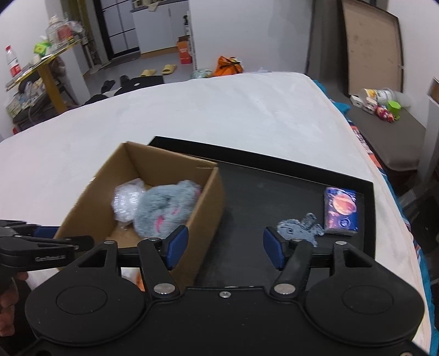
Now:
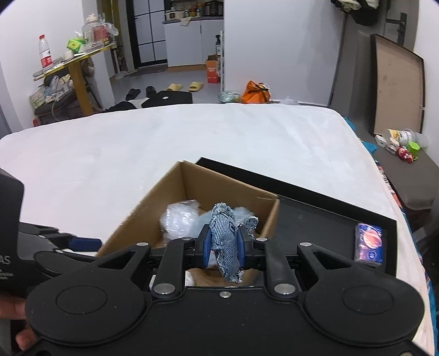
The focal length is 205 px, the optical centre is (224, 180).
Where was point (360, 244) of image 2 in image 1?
[329, 211]
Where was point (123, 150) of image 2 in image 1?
[89, 141]
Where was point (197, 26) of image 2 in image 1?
[165, 10]
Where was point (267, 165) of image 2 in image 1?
[226, 136]
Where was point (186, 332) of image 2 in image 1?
on the gripper
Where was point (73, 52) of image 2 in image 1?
[40, 56]
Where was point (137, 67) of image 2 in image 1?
[110, 59]
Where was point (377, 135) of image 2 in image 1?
[353, 96]
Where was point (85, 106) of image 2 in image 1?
[58, 105]
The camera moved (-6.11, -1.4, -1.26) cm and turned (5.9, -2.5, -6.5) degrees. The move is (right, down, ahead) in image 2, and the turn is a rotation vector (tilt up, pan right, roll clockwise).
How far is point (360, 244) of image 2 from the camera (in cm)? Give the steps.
Same point in image 1: (329, 211)
Lens distortion: too large to triangulate
Depth by eye ~ 26.3 cm
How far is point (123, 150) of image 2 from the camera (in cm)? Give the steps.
Same point in image 1: (89, 141)
Lens distortion: too large to triangulate
Depth by eye ~ 48.6 cm
